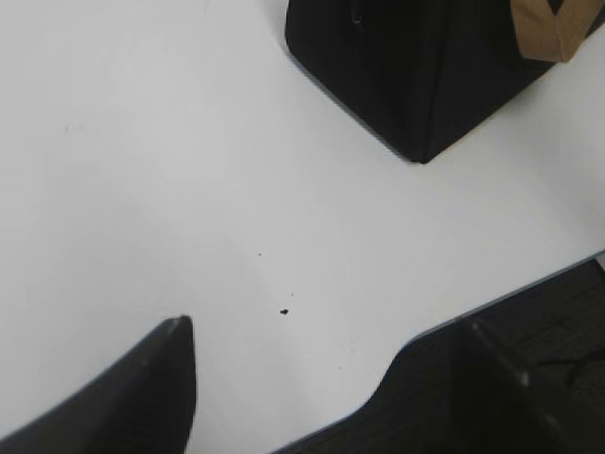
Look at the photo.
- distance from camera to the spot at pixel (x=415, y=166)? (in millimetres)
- 405 millimetres.
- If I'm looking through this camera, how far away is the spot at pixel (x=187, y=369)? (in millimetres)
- Roughly 114 millimetres from the viewpoint.
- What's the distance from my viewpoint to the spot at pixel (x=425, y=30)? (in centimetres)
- 32.9 centimetres, roughly.
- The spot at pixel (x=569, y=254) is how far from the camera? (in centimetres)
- About 37.7 centimetres from the camera.
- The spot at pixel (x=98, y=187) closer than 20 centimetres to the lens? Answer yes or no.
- no
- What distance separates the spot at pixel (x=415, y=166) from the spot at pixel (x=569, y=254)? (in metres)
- approx 0.122 metres
